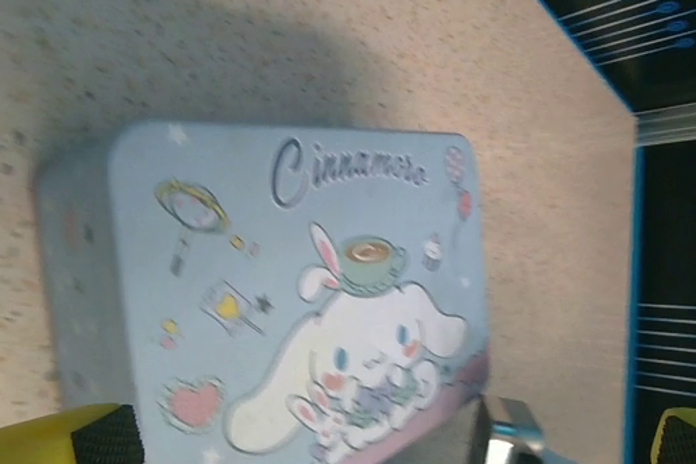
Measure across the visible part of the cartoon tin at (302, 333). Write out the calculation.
True size: about 18.4 cm
Opposite edges: (56, 348), (488, 322)
Size in pixels = sqrt((488 - 56)^2 + (348 - 322)^2) = 433 px
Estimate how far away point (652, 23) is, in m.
0.552
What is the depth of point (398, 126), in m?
0.334
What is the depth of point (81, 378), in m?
0.171
